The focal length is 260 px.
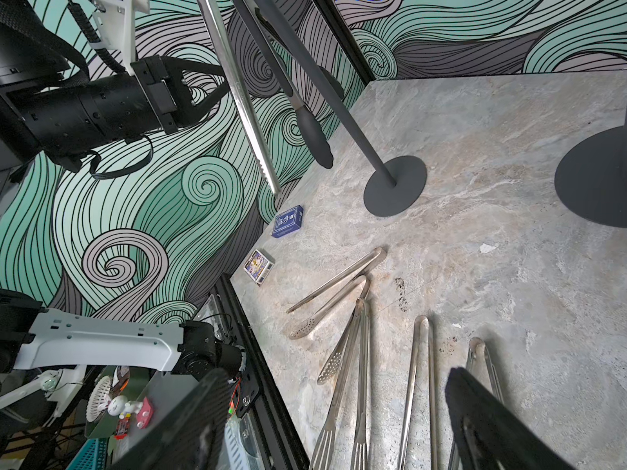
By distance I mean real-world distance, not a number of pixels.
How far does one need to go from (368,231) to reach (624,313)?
35.8cm

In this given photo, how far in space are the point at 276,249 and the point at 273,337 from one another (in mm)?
215

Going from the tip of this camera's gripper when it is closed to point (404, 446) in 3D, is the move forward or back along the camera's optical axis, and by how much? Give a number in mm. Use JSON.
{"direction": "forward", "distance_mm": 229}

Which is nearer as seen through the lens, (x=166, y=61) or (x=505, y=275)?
(x=166, y=61)

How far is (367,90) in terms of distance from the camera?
0.777m

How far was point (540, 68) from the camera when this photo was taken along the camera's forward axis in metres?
0.445

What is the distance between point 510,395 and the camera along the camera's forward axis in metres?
0.282

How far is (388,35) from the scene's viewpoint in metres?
0.646

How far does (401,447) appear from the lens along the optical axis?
1.065 ft

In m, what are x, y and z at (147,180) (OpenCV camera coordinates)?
(-0.396, -0.123, 0.664)

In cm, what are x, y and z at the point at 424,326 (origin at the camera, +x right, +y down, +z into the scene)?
(16.2, 12.3, 37.5)

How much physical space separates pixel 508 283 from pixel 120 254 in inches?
32.08

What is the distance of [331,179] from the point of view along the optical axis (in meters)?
0.692

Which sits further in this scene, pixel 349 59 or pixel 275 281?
pixel 349 59

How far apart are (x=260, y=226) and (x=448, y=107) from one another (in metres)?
0.598

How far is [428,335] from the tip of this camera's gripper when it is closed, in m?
0.312

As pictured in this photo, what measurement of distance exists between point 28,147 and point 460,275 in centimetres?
52.8

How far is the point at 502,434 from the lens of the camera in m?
0.063

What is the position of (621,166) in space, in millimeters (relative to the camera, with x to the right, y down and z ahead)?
(374, -78, 293)

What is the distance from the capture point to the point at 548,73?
43.1 cm

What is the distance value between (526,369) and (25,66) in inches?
22.56

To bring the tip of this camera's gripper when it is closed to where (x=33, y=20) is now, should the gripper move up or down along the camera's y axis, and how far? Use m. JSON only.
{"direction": "up", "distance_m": 0.224}

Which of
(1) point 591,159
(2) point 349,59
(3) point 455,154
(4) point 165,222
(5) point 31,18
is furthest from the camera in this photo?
(2) point 349,59

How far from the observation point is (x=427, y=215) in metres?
0.456

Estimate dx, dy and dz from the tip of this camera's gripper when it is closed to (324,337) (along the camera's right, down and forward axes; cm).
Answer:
(1.4, 12.2, 38.4)

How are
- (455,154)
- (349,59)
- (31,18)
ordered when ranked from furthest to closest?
(349,59) → (455,154) → (31,18)

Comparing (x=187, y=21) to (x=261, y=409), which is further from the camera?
(x=187, y=21)
